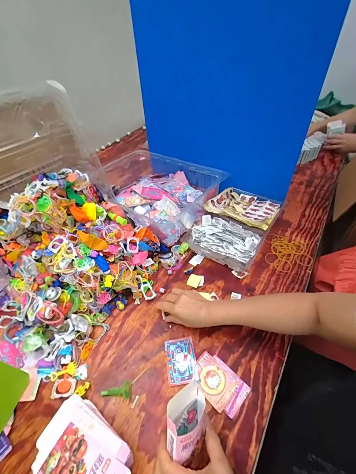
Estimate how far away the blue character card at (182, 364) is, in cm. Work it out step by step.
Endpoints: (178, 338), (184, 384)
Physical span ~ 9.8 cm
Span in the image = sqrt((184 - 178)**2 + (384 - 338)**2) = 46 px
Focal length ~ 210 px
Depth = focal length * physical span / span in the image = 210 * 9.8 / 46 = 44.7 cm
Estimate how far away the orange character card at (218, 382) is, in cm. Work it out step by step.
Endpoints: (196, 362), (230, 399)
Physical span ~ 9.9 cm
Span in the image = sqrt((230 - 196)**2 + (399 - 362)**2) = 50 px
Depth = focal length * physical span / span in the image = 210 * 9.9 / 50 = 41.6 cm
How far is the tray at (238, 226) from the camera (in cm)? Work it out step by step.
Endpoints: (274, 201), (235, 275)
Physical span ~ 26.9 cm
Span in the image = sqrt((274 - 235)**2 + (275 - 201)**2) = 84 px
Depth = focal length * physical span / span in the image = 210 * 26.9 / 84 = 67.2 cm
